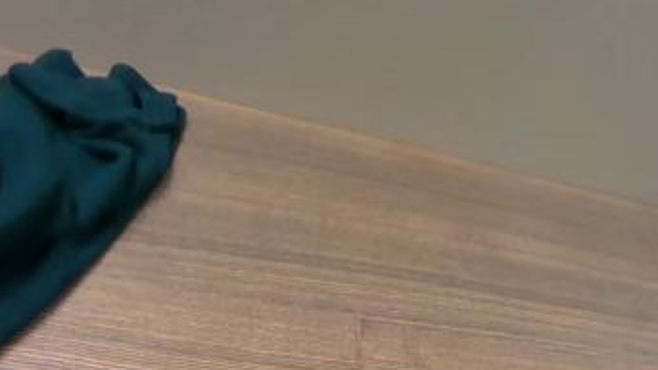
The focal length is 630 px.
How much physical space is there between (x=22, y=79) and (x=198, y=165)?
12.9 centimetres

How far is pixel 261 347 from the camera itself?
347 mm

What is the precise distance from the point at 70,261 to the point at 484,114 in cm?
41.3

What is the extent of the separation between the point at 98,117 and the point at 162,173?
0.181ft

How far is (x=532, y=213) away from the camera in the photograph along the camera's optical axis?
0.58 metres

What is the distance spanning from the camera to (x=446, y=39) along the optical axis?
1.917 ft

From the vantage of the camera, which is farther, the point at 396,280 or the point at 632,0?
the point at 632,0

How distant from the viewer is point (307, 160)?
1.819ft

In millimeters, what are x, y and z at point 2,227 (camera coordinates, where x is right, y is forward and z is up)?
(-159, 328, -21)

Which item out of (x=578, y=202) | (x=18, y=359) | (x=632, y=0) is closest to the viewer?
(x=18, y=359)

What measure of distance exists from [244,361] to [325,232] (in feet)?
0.48

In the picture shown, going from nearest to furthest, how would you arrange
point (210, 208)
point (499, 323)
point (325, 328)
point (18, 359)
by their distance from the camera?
1. point (18, 359)
2. point (325, 328)
3. point (499, 323)
4. point (210, 208)

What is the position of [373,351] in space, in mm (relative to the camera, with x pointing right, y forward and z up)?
(27, 365, -99)

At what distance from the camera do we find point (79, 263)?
0.36 m

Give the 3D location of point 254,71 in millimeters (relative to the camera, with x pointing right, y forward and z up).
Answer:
(-68, 603, 105)

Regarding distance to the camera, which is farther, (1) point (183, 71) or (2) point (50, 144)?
(1) point (183, 71)

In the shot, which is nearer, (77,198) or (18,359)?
(18,359)

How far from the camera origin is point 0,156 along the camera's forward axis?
370 millimetres

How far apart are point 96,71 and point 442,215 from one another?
0.34m

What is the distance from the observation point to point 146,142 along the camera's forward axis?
469 mm

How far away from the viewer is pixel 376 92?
24.13 inches

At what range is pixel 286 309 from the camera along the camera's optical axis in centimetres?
38.0

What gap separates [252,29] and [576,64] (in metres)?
0.31
